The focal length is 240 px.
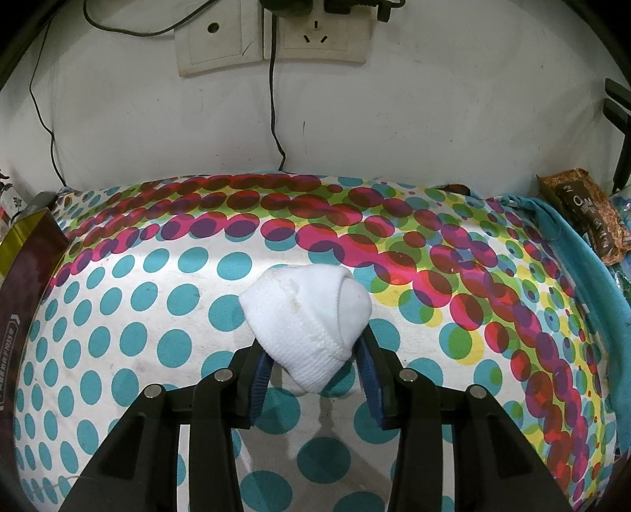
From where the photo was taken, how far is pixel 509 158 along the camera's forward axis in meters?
0.186

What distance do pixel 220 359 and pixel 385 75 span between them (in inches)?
9.48

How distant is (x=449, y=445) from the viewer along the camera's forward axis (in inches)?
3.45

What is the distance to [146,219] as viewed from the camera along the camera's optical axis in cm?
18.9

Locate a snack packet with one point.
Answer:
(587, 217)

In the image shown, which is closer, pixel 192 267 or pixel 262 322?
pixel 262 322

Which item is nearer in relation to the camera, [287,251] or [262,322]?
[262,322]

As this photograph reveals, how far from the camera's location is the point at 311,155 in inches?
8.67

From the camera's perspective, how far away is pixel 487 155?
0.192 m

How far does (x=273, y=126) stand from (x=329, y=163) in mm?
66

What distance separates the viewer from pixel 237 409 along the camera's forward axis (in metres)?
0.063

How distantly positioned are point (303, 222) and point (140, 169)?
23.1cm

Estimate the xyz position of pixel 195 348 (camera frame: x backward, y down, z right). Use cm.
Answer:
(-11.9, 4.5, -6.7)

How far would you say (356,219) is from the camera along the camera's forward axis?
18.7 centimetres

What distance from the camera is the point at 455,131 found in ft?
0.592

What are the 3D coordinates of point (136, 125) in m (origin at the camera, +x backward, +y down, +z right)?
(-0.181, -0.159, -0.200)

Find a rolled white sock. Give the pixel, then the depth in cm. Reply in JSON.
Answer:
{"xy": [308, 319], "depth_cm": 8.6}

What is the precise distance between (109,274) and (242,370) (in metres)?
0.162

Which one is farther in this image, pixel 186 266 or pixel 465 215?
pixel 465 215

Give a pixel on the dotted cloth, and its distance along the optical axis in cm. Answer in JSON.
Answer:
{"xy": [138, 315], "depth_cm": 12.8}
